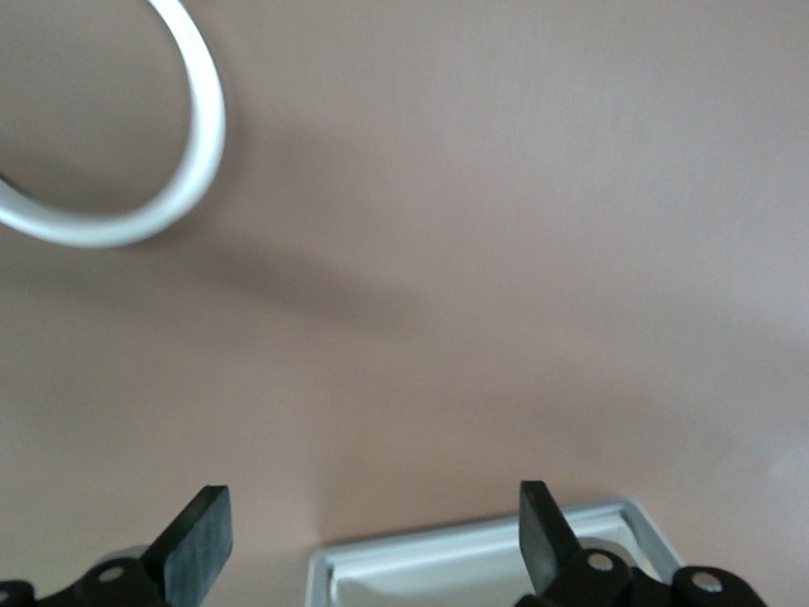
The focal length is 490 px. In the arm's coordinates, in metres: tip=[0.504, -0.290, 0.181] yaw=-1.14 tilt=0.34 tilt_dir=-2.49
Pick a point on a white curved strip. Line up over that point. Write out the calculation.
White curved strip: pixel (52, 224)
Where the gripper would land: (370, 288)
Gap right in the picture ≈ -0.187 m
Gap up in the picture ≈ 0.057 m
Picture right, in the arm's axes = (cos(yaw), sin(yaw)) = (cos(-1.14), sin(-1.14)) = (0.418, -0.909)
Picture up, in the arm's axes = (-sin(yaw), cos(yaw)) = (0.909, 0.418)
Move = gap right · picture right + gap up · picture up = -0.187 · (0.418, -0.909) + 0.057 · (0.909, 0.418) = (-0.026, 0.194) m
Target = tip + move = (0.504, -0.290) + (-0.026, 0.194) = (0.478, -0.096) m
Length of the move = √((-0.026)² + 0.194²) = 0.196 m
Already lined up (within 0.02 m)? 0.196 ≥ 0.02, so no
